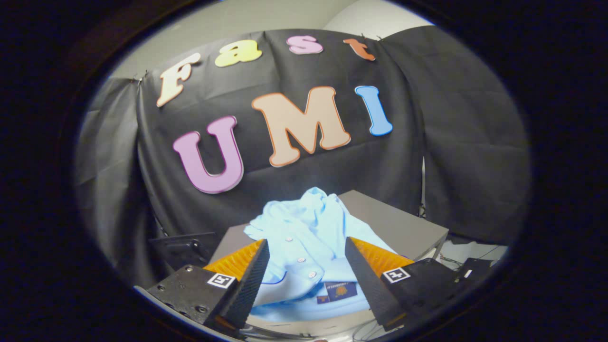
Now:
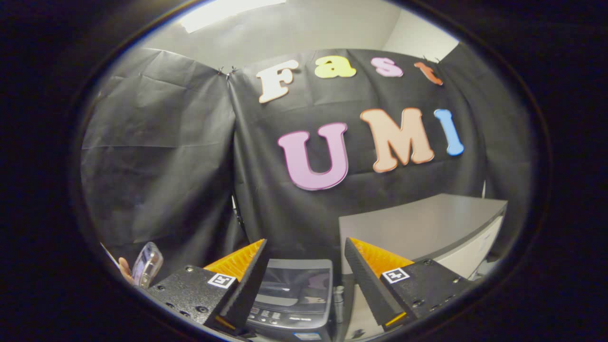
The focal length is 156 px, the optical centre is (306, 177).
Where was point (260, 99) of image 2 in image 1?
[157, 103]
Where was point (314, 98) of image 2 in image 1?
[207, 92]
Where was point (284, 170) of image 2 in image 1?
[185, 176]
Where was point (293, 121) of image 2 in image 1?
[186, 122]
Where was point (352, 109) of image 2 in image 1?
[246, 97]
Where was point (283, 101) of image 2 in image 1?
[177, 101]
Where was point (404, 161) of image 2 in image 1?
[310, 150]
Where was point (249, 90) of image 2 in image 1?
[152, 94]
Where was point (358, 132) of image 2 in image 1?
[252, 124]
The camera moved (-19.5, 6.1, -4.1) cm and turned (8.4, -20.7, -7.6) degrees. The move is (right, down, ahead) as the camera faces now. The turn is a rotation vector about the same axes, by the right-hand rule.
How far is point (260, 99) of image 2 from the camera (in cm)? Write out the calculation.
Match in image 1: (157, 103)
Lens distortion: too large to triangulate
Estimated depth ~ 66.9 cm
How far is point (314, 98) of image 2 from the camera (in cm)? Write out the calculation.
Match in image 1: (207, 92)
Lens distortion: too large to triangulate
Estimated depth ~ 62.8 cm
